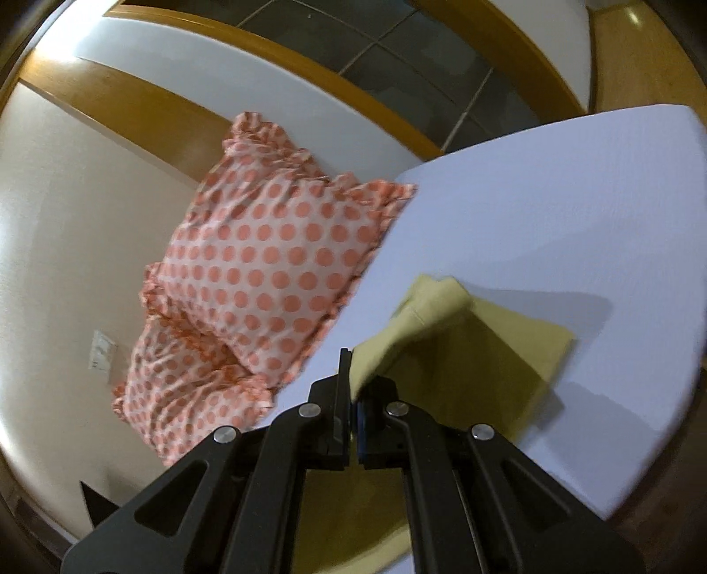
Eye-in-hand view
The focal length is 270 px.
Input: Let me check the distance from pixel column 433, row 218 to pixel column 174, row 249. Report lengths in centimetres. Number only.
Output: 48.3
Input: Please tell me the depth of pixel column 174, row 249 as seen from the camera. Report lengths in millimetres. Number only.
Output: 464
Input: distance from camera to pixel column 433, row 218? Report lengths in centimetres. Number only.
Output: 32.2
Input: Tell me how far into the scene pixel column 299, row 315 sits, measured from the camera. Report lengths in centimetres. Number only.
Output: 42.6
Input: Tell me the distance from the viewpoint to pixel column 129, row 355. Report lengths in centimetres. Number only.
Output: 56.0
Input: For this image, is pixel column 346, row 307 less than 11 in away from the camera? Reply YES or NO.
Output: NO
